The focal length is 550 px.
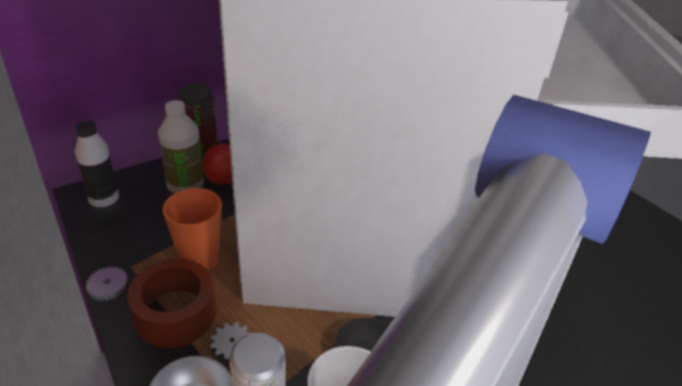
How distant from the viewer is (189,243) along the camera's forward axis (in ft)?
2.392

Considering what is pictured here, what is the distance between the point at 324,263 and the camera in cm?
68.7

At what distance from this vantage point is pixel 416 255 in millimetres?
673

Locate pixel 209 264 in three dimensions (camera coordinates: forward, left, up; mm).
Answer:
(773, 188, -102)

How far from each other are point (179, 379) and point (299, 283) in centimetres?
18.6

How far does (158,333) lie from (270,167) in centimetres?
25.6

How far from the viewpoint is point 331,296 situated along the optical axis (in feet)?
2.380

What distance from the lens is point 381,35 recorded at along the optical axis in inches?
19.74

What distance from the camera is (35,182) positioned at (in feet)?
6.123

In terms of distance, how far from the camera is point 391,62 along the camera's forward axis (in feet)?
1.700

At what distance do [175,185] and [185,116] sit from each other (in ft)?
0.404

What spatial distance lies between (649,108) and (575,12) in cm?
40.0

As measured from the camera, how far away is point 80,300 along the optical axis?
1.481 m

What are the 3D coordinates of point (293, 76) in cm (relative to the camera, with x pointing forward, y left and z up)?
(52.8, 4.7, 11.4)

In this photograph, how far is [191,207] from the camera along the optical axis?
776 mm

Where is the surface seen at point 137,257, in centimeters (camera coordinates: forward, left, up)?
(79.6, 30.3, -9.6)
